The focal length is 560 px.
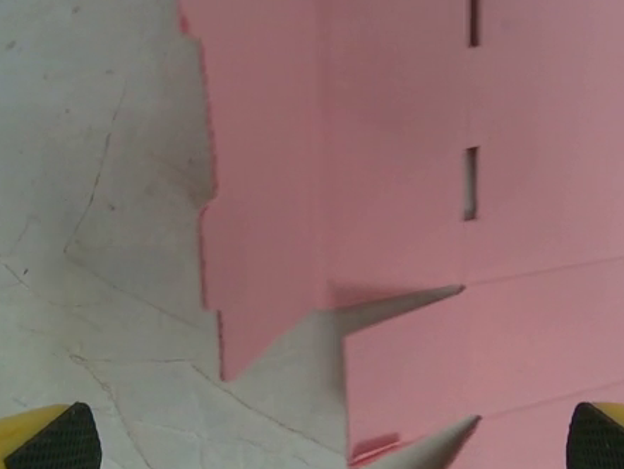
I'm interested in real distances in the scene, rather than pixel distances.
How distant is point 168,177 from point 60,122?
0.083 feet

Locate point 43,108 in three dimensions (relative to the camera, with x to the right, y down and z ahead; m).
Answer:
(-0.057, -0.027, 0.118)

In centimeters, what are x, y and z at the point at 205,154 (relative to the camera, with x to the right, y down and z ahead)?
(-2.5, -1.9, 12.9)

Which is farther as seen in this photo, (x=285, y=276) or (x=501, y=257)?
(x=501, y=257)

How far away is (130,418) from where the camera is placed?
0.435 feet

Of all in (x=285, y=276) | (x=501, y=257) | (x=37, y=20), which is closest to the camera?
(x=37, y=20)

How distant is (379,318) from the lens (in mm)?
149

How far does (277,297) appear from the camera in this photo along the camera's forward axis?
13.7cm

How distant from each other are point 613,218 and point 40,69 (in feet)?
0.530

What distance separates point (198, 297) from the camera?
0.133 m

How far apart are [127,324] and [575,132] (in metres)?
0.134

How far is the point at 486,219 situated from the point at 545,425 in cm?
7.0

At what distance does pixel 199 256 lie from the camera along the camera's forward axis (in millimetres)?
131

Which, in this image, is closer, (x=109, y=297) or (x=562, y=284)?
(x=109, y=297)

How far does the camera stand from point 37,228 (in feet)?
0.398

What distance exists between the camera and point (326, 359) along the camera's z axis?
146 millimetres

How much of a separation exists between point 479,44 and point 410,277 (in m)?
0.066

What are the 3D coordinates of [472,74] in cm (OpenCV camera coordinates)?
(4.3, -4.3, 14.7)

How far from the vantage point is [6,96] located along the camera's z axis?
116mm

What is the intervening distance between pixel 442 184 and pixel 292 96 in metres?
0.047

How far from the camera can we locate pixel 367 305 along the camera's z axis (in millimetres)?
147

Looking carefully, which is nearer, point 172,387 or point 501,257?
point 172,387

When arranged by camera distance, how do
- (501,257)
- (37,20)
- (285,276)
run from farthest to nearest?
(501,257)
(285,276)
(37,20)
